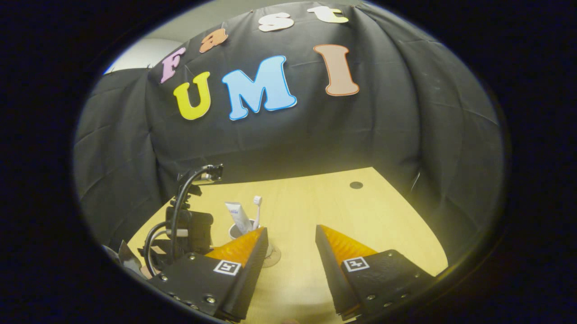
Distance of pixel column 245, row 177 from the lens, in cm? around 79.5 cm
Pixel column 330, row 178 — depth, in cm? around 63.2 cm
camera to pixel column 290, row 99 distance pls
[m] around 0.556 m
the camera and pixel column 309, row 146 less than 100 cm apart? yep
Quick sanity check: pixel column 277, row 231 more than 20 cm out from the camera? yep
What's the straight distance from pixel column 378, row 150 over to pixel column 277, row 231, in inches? around 22.8 in
